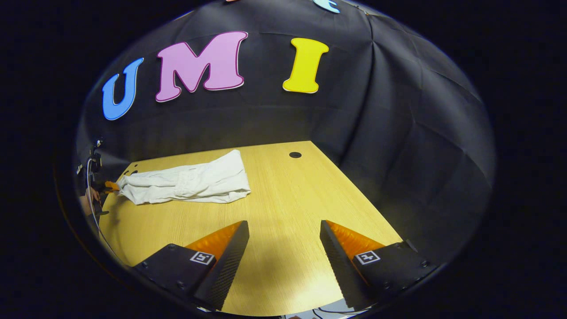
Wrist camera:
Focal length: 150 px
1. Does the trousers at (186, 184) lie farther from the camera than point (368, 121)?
No
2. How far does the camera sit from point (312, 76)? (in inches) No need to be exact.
20in
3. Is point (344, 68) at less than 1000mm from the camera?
Yes
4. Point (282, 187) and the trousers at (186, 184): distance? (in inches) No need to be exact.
13in
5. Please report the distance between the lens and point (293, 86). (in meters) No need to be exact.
0.53m
